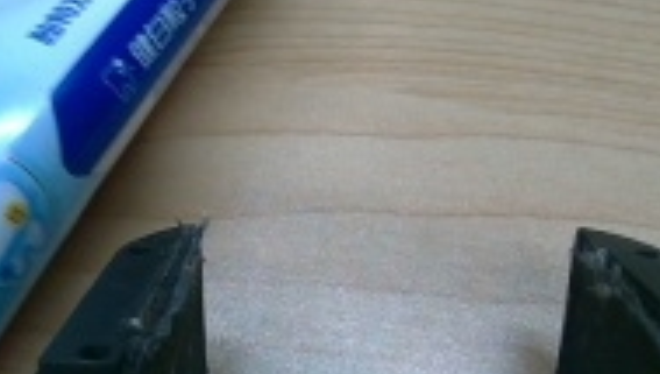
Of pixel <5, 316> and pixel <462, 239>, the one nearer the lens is pixel <5, 316>.
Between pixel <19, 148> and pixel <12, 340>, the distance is 34 mm.
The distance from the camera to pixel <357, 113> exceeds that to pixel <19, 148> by 43 mm.
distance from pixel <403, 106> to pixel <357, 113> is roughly 8 mm
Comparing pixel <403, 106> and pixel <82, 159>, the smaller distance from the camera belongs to pixel <82, 159>.
